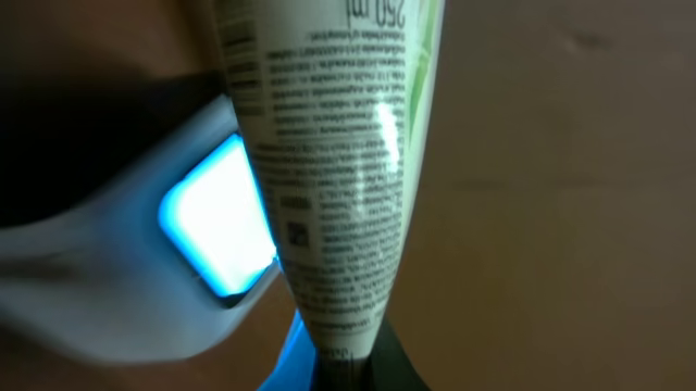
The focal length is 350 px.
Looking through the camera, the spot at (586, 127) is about 22.0 centimetres away.
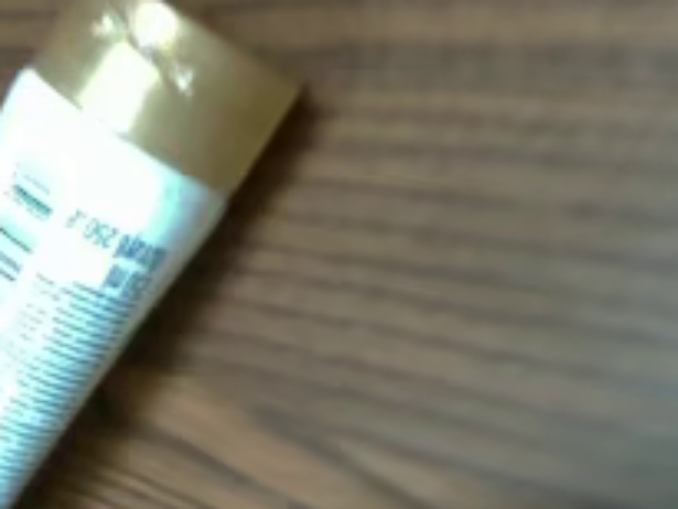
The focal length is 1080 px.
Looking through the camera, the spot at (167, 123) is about 20.1 centimetres away.
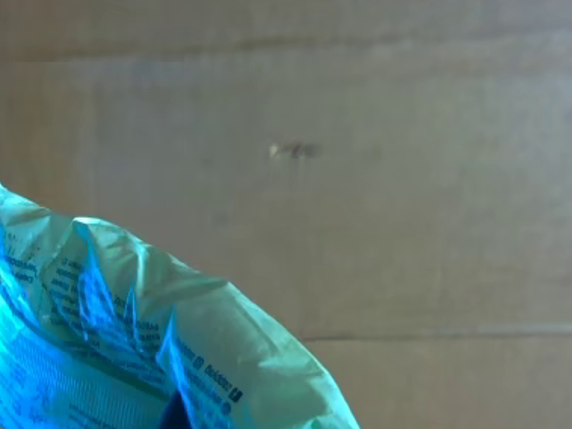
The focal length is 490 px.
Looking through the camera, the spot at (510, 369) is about 26.7 centimetres away.
